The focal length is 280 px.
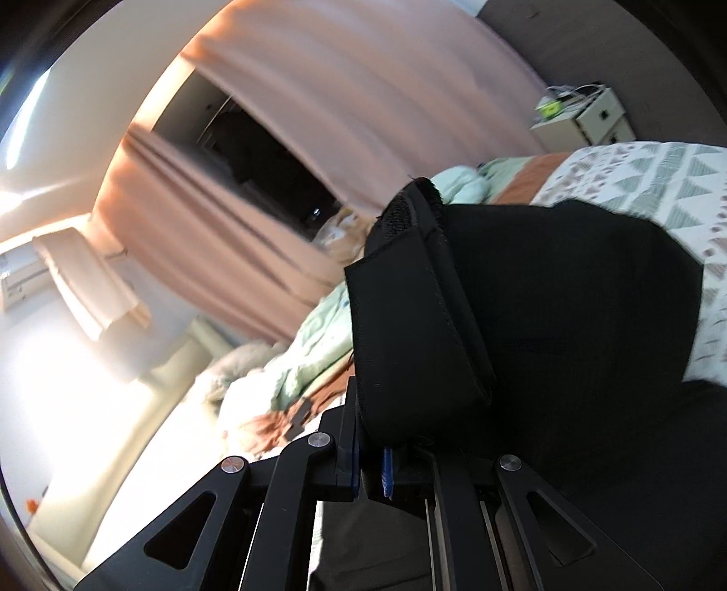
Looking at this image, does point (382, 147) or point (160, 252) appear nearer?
point (382, 147)

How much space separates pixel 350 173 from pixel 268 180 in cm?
67.6

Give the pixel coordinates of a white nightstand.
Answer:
[586,114]

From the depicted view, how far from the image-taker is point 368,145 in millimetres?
1175

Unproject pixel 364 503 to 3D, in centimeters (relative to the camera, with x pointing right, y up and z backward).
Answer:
(-0.5, -30.1, -37.3)

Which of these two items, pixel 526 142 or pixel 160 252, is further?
pixel 160 252

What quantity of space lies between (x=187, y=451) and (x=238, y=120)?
1.973 meters

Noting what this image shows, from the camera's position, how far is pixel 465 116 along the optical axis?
42.83 inches

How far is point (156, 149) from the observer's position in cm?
105.8

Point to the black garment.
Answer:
(545, 318)

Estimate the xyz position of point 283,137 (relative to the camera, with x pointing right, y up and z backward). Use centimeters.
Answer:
(-39.4, 81.5, -108.8)

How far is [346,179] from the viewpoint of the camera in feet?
3.912

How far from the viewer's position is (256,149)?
146.4cm

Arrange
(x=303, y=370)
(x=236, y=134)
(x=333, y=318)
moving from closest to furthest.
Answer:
1. (x=303, y=370)
2. (x=333, y=318)
3. (x=236, y=134)

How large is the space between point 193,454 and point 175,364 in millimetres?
547

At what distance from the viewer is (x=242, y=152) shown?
1.443m

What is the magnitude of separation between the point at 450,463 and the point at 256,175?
1852 millimetres

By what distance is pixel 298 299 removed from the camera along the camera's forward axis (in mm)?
1465

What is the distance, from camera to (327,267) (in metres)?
1.336
